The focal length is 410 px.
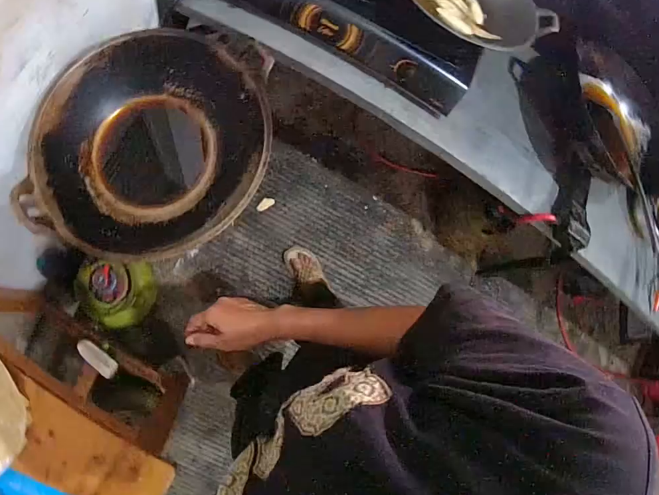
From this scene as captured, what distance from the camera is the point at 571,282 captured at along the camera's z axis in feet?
5.486

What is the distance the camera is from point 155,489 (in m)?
0.480

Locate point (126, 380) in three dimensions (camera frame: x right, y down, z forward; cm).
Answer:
(-56.9, 38.4, 101.4)

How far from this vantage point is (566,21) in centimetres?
96.7

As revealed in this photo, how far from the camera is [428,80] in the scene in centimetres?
86.3

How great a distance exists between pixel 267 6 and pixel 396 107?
38.2 cm

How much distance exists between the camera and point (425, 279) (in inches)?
59.91

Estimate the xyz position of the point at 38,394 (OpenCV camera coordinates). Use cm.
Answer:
(-40.5, 21.3, 44.0)

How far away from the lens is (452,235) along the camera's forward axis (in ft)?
5.270

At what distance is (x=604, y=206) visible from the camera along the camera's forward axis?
1.063m

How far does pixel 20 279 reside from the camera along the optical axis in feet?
2.776

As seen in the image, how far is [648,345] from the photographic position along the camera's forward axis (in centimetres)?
168.4

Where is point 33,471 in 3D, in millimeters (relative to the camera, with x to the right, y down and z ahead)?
(-429, 340, 418)

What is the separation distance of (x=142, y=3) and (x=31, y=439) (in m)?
0.941
